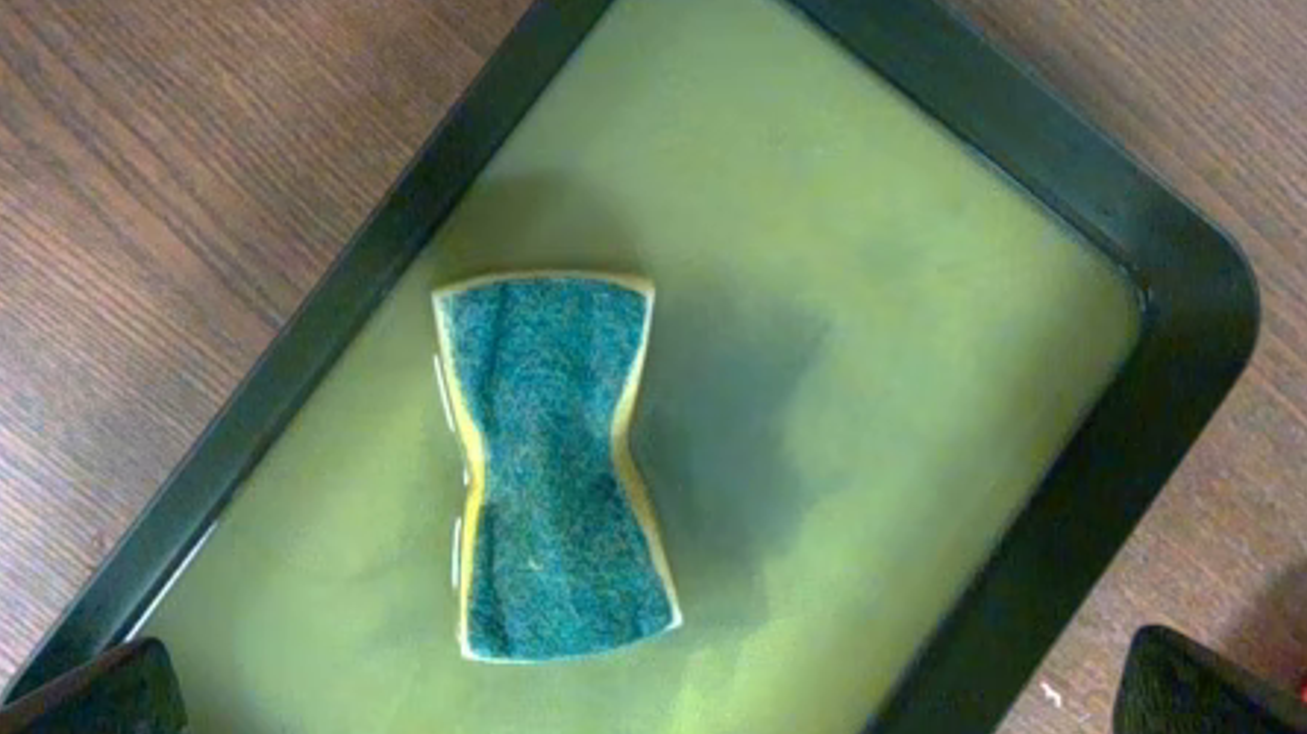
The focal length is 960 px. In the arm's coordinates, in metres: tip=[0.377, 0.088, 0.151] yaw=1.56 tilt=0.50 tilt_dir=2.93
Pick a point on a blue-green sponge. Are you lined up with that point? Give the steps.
Blue-green sponge: at (559, 565)
Spot straight below the gripper: (593, 511)
Offset right in the picture ≈ -0.008 m
Offset up in the picture ≈ -0.012 m
Picture right, in the arm's axes = (cos(yaw), sin(yaw)) = (cos(1.56), sin(1.56)) = (0.011, 1.000)
Picture up, in the arm's axes = (-sin(yaw), cos(yaw)) = (-1.000, 0.011)
Move = offset right · picture right + offset up · picture up = -0.008 · (0.011, 1.000) + (-0.012) · (-1.000, 0.011) = (0.012, -0.008) m
Target = tip + move = (0.377, 0.088) + (0.012, -0.008) = (0.389, 0.080) m
Length of the move = √(0.012² + (-0.008)²) = 0.014 m
Lined up (within 0.02 m)? 0.014 < 0.02, so yes
